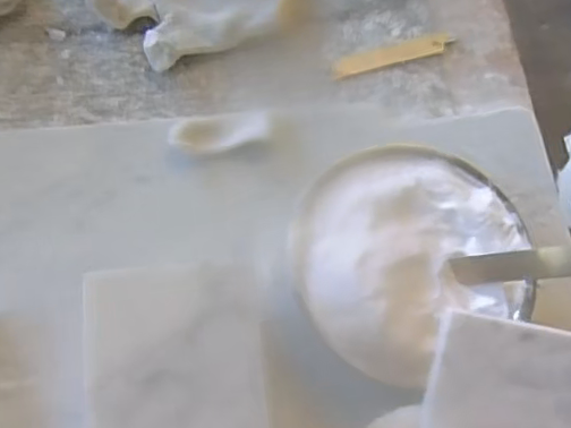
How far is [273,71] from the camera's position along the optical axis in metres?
0.487

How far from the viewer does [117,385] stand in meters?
0.276

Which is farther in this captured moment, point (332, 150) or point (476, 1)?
point (476, 1)

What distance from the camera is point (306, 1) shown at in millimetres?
502

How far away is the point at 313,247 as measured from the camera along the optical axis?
1.288 feet

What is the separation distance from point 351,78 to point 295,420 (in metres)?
0.248

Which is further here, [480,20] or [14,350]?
[480,20]

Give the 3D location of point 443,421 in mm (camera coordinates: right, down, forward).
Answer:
(73, 96, 310)

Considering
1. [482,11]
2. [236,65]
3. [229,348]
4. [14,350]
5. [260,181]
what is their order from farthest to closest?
[482,11], [236,65], [260,181], [14,350], [229,348]

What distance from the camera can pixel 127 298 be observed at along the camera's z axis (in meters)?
0.291

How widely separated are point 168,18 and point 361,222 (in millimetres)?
223

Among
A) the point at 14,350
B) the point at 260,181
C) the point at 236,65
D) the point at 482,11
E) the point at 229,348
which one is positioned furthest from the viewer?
the point at 482,11

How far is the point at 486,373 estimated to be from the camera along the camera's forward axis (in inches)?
12.22

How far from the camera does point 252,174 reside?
17.53 inches

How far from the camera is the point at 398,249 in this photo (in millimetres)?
396

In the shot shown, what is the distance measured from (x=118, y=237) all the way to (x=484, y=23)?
341 millimetres

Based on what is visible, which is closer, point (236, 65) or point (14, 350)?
point (14, 350)

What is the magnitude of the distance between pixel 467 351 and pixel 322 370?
0.397 feet

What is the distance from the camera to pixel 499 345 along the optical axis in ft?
1.019

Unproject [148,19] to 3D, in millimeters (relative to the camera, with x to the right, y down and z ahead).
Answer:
(-105, -150, 496)

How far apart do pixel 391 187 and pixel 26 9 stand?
1.029 feet

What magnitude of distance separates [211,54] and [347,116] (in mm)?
115

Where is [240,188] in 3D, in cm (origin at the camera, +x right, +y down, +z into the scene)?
(-3.1, -1.8, 44.1)
